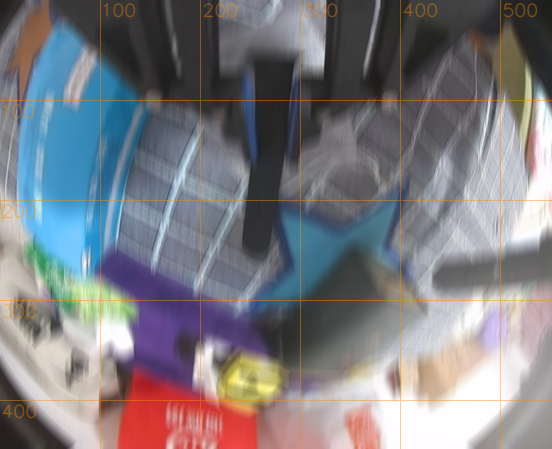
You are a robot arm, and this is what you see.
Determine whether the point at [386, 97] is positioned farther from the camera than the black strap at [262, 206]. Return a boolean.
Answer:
false
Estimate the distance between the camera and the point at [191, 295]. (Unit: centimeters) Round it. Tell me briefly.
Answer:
17 cm, roughly.
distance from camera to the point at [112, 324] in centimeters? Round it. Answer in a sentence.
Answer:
The camera is 16 cm from the point at [112, 324].
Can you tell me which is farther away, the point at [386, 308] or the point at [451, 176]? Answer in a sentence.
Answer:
The point at [451, 176] is farther.
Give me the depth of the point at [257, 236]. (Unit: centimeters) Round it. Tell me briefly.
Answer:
15 cm, roughly.
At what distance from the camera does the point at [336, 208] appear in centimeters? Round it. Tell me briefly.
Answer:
Maybe 15 cm.
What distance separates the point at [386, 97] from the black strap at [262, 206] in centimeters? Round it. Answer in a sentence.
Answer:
It's about 10 cm.
